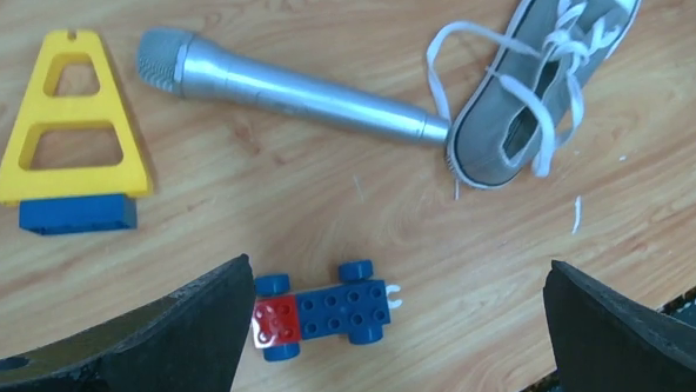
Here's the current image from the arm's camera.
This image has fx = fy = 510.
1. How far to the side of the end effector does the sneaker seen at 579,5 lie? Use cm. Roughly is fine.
The lateral offset of the sneaker seen at 579,5 from the gripper fingertips is 15cm to the right.
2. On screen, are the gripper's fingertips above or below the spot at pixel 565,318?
In the picture, the gripper's fingertips are above the spot at pixel 565,318.
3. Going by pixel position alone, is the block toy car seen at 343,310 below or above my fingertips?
The block toy car seen at 343,310 appears below the fingertips in the image.
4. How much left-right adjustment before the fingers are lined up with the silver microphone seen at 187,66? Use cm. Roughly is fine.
Measured left/right from the fingertips, the silver microphone seen at 187,66 sits 15cm to the left.
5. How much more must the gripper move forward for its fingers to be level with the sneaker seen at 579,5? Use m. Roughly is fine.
The fingertips would draw level with the sneaker seen at 579,5 after a forward move of 0.31m.
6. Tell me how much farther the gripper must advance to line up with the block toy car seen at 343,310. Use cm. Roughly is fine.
The forward distance from the fingertips along the gripper's pointing direction to the block toy car seen at 343,310 is 9cm.
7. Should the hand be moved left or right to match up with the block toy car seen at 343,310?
Relative to the gripper, the block toy car seen at 343,310 is on the left.
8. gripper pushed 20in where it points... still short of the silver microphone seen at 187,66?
No
